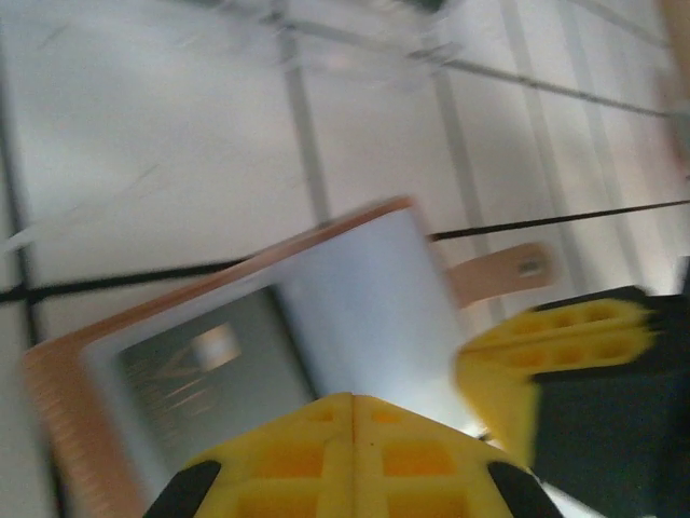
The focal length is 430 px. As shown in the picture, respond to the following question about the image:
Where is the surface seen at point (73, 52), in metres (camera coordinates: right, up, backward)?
(-0.082, 0.064, -0.129)

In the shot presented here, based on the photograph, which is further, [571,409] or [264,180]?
[264,180]

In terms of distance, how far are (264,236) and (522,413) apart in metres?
0.103

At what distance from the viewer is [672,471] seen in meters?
0.116

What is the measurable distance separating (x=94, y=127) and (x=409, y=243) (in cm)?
12.8

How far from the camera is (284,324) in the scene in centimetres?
14.5

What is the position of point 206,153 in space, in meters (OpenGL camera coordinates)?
(-0.048, 0.037, -0.148)

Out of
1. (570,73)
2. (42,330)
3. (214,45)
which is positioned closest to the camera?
(42,330)

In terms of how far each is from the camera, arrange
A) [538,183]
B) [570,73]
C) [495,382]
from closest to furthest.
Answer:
[495,382], [538,183], [570,73]

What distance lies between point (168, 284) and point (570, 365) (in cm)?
12.5

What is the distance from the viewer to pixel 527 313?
6.34 inches

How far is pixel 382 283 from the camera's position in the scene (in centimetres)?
17.6

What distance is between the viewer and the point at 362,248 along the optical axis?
178 millimetres

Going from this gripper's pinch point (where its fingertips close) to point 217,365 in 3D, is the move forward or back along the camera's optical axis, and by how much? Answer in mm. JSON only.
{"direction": "forward", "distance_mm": 36}

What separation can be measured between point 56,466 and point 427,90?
0.728 ft

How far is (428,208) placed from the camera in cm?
21.1

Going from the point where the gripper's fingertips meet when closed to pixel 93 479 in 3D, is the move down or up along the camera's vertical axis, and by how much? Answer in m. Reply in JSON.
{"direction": "down", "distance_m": 0.022}

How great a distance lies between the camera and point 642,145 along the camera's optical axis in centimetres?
41.5

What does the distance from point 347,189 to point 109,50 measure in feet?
0.320

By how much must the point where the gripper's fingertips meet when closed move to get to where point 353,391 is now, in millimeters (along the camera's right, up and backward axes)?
(2, -13, -62)

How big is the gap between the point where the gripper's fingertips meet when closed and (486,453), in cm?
3.5

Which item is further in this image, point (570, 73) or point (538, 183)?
point (570, 73)

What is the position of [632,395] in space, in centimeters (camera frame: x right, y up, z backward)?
(7.6, -3.5, -11.1)

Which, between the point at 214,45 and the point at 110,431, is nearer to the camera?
the point at 110,431

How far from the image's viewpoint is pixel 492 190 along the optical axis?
0.247 metres

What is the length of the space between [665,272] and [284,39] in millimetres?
399

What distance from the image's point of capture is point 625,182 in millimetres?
372
